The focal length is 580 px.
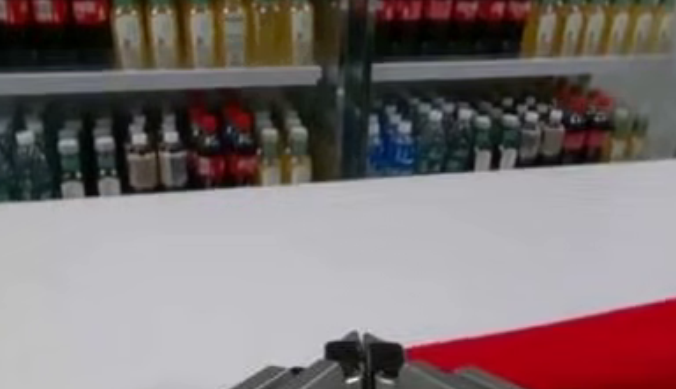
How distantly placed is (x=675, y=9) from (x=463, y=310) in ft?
4.924

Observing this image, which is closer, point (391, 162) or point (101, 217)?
point (101, 217)

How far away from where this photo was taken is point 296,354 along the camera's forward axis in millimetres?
339

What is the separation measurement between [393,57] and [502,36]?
29.7 cm

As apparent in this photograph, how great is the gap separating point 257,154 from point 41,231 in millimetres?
917

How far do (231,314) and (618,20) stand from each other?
1457 mm

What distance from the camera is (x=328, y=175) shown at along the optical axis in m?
1.349

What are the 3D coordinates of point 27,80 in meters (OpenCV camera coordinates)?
(-0.593, -0.218, 1.098)

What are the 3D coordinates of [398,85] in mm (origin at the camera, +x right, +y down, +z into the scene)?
(169, -303, 1630)

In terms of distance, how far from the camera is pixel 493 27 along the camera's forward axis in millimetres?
1409

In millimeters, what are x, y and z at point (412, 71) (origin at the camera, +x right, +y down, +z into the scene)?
(173, -285, 1358)

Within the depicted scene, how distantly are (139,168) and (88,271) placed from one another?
910 millimetres

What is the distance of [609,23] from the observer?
4.875ft

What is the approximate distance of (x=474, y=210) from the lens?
1.683 ft

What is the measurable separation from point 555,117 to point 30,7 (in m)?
1.247

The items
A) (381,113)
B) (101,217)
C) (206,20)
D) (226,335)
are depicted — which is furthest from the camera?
(381,113)

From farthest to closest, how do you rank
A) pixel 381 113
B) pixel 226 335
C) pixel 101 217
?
pixel 381 113, pixel 101 217, pixel 226 335

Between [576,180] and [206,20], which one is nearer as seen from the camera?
[576,180]

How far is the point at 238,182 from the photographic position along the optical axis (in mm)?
1337

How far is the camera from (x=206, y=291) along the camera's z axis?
1.275 ft

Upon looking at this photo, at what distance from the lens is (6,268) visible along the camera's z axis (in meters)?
0.397

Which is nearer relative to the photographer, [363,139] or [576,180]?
[576,180]

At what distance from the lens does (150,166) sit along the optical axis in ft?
4.168
